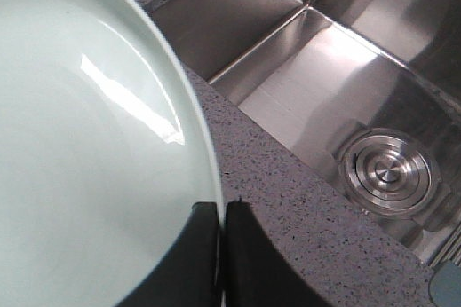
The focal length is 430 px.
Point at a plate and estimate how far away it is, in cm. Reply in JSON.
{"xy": [78, 161], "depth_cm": 14.9}
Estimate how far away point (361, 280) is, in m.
0.325
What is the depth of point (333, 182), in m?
0.598
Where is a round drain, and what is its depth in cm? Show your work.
Pixel: (390, 177)
Endpoints: (370, 210), (406, 138)
Size in the image = sqrt((406 - 370)^2 + (210 - 138)^2) = 80 px
Real size ≈ 11.7 cm
Distance from the camera = focal length * real size / size in the image = 430 * 11.7 / 80 = 62.9 cm
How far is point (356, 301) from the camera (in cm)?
31.8
